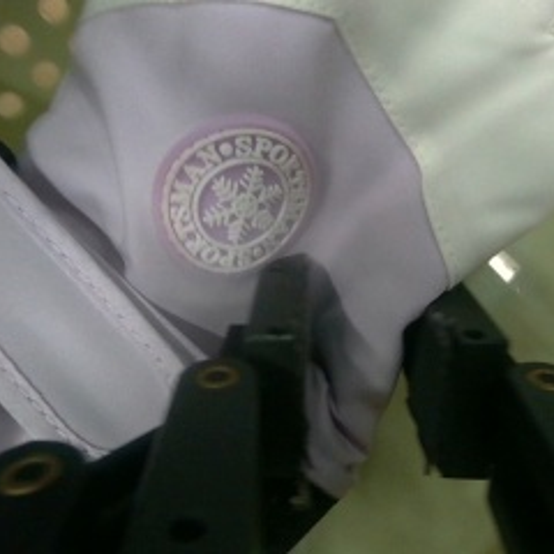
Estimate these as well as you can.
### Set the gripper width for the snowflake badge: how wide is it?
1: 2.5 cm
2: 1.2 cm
1

